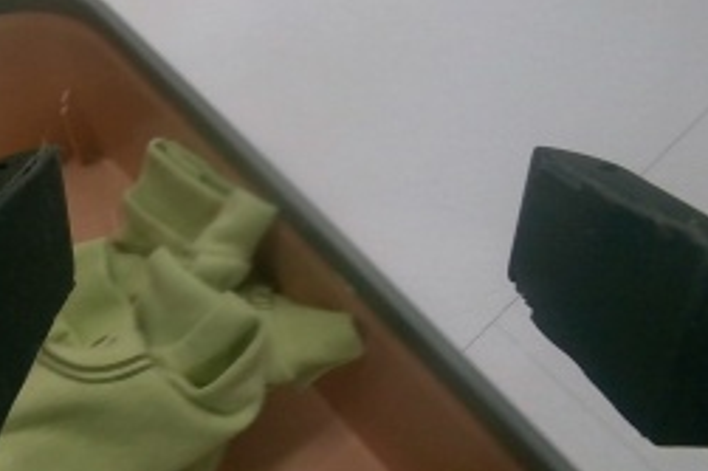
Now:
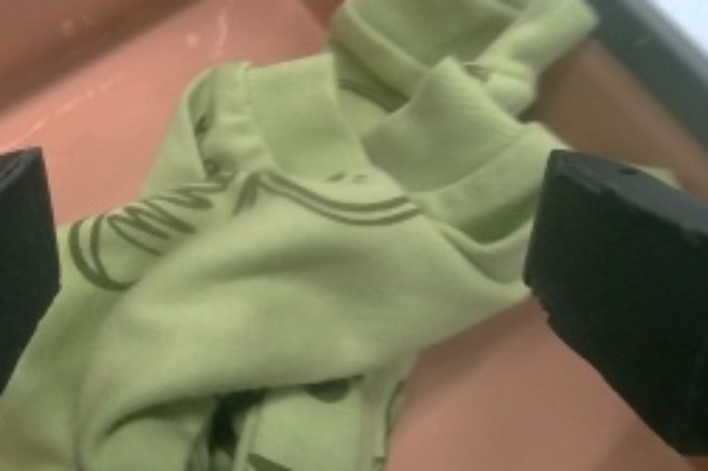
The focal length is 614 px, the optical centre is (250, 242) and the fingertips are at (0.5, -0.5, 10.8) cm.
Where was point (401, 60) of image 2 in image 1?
[167, 234]
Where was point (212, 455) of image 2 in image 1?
out of view
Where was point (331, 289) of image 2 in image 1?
[86, 434]
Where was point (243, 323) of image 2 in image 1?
out of view
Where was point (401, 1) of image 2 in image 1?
[159, 191]
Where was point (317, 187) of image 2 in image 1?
[70, 354]
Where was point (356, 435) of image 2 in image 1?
out of view
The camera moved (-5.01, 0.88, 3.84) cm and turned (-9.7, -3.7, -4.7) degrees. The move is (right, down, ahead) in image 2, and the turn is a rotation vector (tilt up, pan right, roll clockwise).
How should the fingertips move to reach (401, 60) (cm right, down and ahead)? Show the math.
In image 1: (167, 234)
Lens distortion: small
With the camera's turn undone = (167, 234) rotated by (9.7, 3.7, 4.7) degrees = (211, 124)
Shift in x = 211 - 401 = -190 px
Pixels from centre = 211 - 250 = -39 px
Depth = (focal length · move right - pixels from centre · move ahead) / shift = (614 · (-5.01) - (-39) · 3.84) / (-190) = (-3076.14 - (-149.76)) / (-190) = -2926.38 / (-190) = 15.4 cm
Right of the camera = (x - centre x) · depth / focal length = (401 - 250) · 15.4 / 614 = 3.8 cm
Down from the camera = (y - centre y) · depth / focal length = (60 - 242) · 15.4 / 614 = -4.6 cm
Offset = (right, down, depth) - fingertips = (3.8, -4.6, 15.4) - (0.5, -0.5, 10.8) = (3.3, -4.1, 4.6) cm
Between the fingers? no
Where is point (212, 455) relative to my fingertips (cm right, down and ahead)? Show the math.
In image 1: out of view, so can't triangulate
Depth by eye ≈ 12.4 cm
Right of the camera = (x - centre x) · depth / focal length = (212 - 250) · 12.4 / 614 = -0.8 cm
Down from the camera = (y - centre y) · depth / focal length = (455 - 242) · 12.4 / 614 = 4.3 cm
Offset = (right, down, depth) - fingertips = (-0.8, 4.3, 12.4) - (0.5, -0.5, 10.8) = (-1.3, 4.8, 1.6) cm
Between the fingers? no
